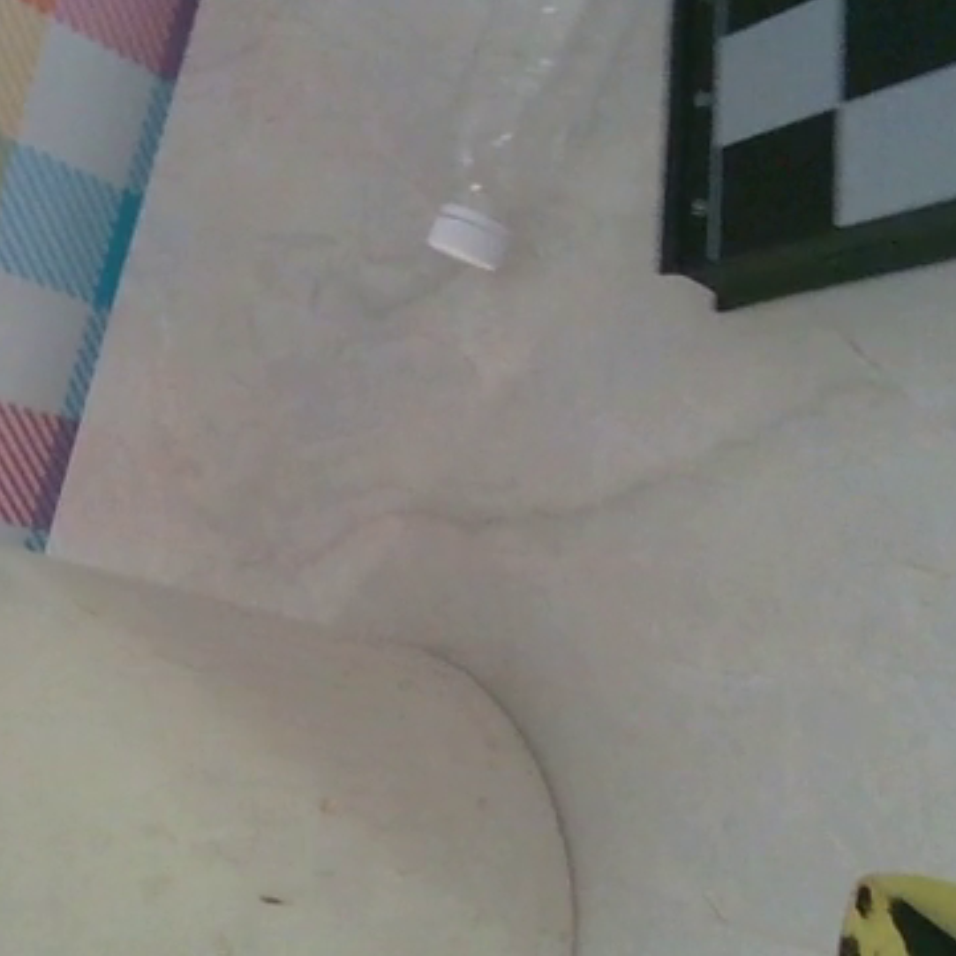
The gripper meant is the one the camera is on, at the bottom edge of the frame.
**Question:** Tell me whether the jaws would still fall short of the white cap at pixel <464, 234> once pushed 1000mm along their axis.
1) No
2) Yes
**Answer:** 1

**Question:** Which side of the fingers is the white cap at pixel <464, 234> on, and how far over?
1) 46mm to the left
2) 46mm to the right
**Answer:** 2

